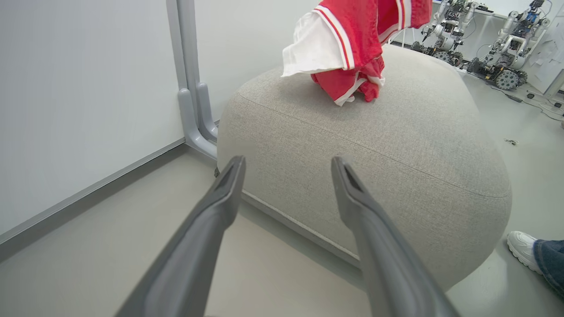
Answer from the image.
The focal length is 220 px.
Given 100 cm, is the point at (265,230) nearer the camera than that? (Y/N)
Y
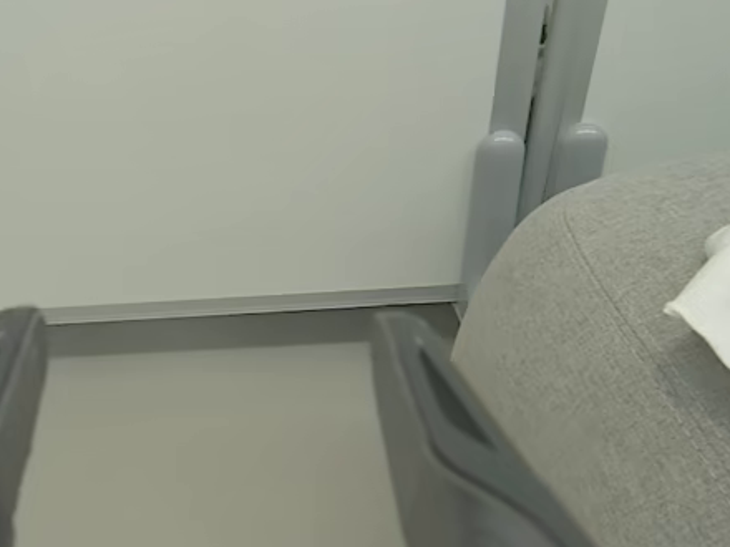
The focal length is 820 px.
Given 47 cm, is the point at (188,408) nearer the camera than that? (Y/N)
N
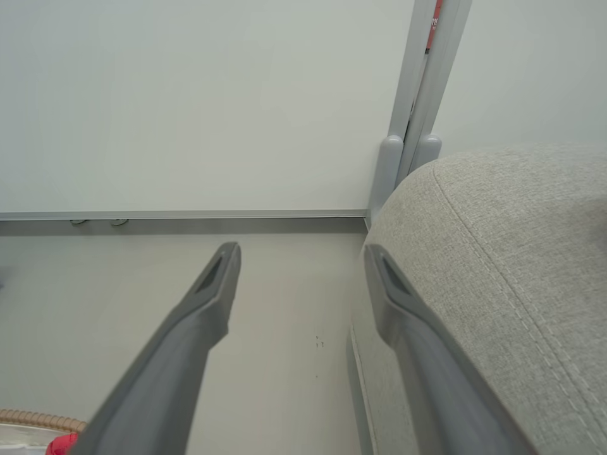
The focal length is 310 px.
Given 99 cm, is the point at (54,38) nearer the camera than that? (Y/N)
Y
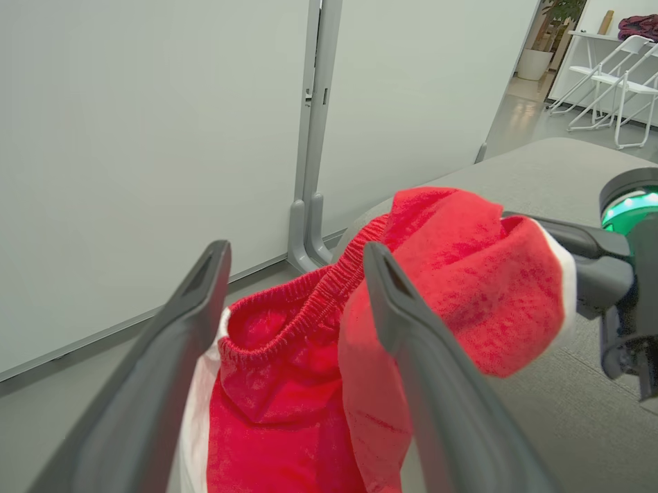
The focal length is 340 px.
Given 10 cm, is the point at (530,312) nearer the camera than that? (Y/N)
N
